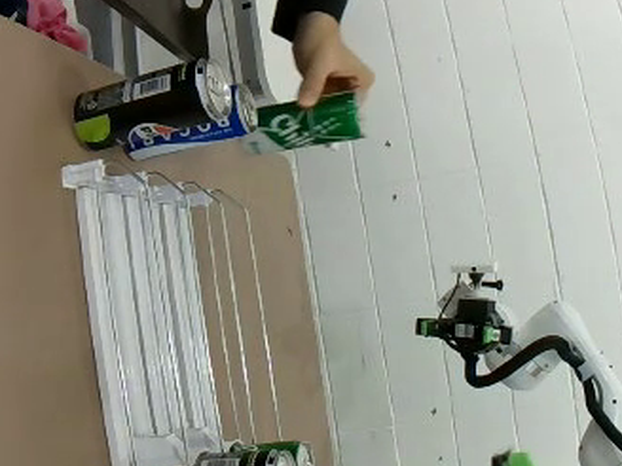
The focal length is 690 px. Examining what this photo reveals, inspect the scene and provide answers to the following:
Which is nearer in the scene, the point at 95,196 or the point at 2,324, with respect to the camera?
the point at 2,324

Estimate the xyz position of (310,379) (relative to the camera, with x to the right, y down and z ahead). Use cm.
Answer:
(-0.2, 24.6, 113.7)

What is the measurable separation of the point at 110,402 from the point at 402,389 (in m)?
1.64

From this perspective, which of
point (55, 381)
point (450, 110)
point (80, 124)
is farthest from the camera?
point (450, 110)

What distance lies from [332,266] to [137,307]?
1.57 m

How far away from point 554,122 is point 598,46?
0.30 m

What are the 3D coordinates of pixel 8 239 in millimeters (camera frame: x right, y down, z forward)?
(-226, 3, 481)

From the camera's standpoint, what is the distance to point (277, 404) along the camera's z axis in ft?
3.19

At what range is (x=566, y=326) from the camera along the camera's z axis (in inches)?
38.52

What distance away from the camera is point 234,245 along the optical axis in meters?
0.91

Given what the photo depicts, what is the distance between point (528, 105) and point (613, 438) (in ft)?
4.59

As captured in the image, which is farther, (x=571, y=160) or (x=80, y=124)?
(x=571, y=160)

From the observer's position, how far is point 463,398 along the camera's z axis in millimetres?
2051

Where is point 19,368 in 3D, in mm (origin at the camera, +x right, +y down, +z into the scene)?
(-215, 98, 468)

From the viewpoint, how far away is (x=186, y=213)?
771 mm

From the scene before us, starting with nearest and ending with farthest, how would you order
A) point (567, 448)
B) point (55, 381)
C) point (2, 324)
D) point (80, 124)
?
point (2, 324), point (55, 381), point (80, 124), point (567, 448)

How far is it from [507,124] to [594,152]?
290 mm

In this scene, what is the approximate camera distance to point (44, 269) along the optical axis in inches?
20.39

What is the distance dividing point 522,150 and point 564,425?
86.6cm

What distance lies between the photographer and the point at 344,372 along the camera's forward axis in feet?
7.06

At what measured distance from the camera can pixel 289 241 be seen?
115.1 centimetres

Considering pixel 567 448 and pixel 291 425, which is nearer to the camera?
pixel 291 425

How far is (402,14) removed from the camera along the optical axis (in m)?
2.21
